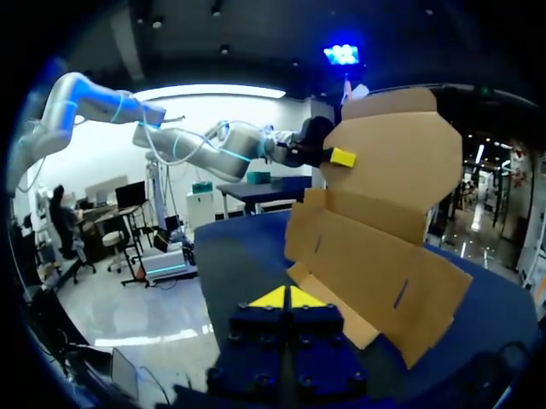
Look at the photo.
Tell me the distance from the camera to the box at (375, 255). Roughly is fine.

Approximately 9 inches.

Checking: how far is the spot at pixel (189, 127) from my camera right now? Roughly is fine.

Approximately 97 inches.

For my depth test, please say which of the spot at pixel (162, 221) and the spot at pixel (384, 212) is the farther object.

The spot at pixel (162, 221).

Seen from the camera, which is farther off, the spot at pixel (333, 296) or the spot at pixel (371, 346)?

The spot at pixel (333, 296).

quick check: the spot at pixel (359, 141) or the spot at pixel (155, 196) closer to cam?

The spot at pixel (359, 141).

